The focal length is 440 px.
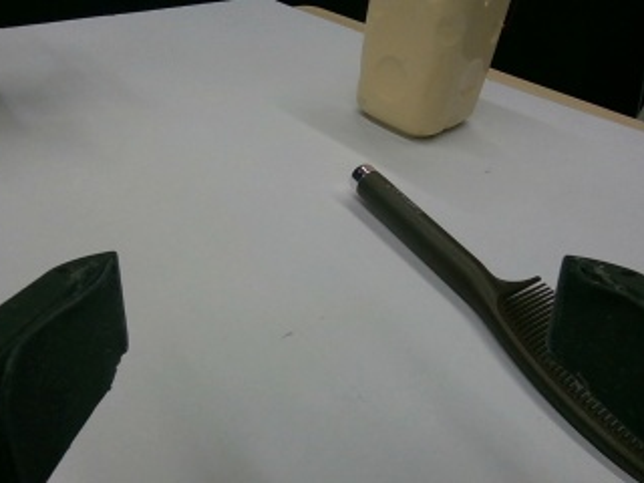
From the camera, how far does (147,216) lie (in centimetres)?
25.5

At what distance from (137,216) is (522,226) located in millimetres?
235

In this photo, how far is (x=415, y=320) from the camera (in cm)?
21.3

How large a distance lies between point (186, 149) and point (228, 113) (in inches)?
2.67

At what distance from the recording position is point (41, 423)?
0.059 m

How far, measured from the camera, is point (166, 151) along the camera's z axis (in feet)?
1.024

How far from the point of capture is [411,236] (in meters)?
0.244

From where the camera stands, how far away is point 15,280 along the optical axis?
8.22 inches

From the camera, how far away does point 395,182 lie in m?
0.305

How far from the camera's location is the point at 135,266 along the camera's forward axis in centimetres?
22.4

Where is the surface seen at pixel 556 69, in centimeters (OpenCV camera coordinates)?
(84.1, -61.9, 160.7)

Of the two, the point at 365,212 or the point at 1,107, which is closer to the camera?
the point at 365,212

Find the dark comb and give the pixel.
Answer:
[477,288]

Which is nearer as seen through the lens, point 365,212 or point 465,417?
point 465,417

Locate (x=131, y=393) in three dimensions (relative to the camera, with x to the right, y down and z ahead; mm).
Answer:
(-76, 61, 171)

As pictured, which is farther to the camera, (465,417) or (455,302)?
(455,302)

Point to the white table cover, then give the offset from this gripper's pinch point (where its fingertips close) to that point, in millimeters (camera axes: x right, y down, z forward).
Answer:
(206, 151), offset (-88, -72, 204)

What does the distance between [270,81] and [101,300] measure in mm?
389

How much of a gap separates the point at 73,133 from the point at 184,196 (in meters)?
0.124
